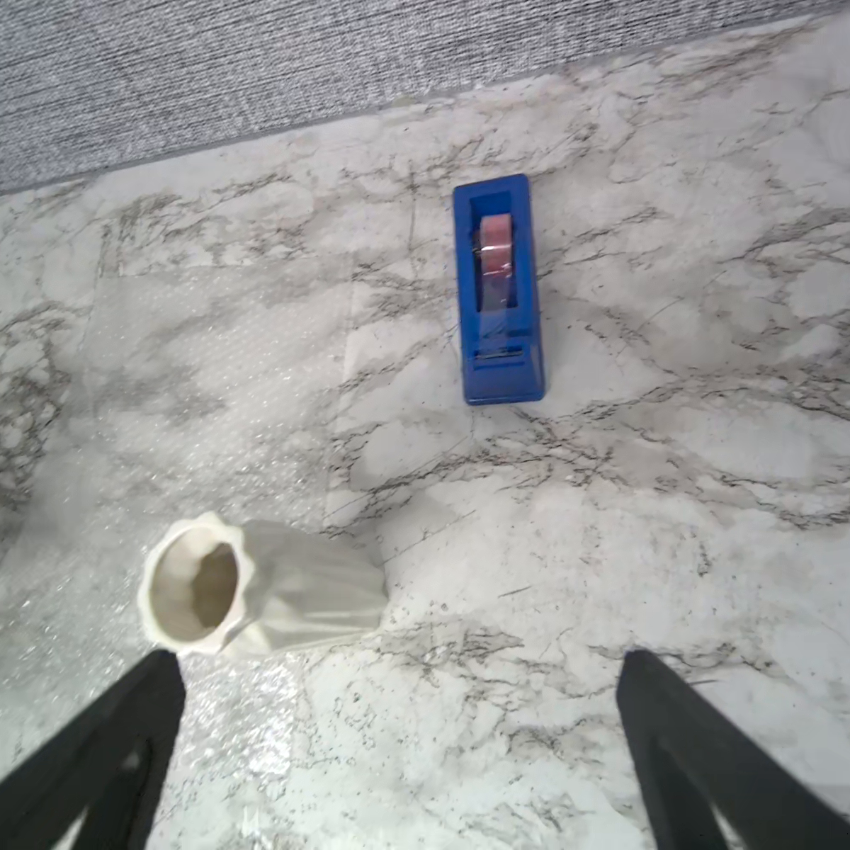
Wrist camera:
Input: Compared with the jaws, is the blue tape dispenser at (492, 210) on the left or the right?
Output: right
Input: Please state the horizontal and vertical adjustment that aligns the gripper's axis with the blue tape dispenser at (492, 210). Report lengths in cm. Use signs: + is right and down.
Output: (6.8, -5.4)
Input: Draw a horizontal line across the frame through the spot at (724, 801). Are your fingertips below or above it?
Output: above
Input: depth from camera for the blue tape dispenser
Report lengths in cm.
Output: 37.5
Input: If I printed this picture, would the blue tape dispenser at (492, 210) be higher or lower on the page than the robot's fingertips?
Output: higher
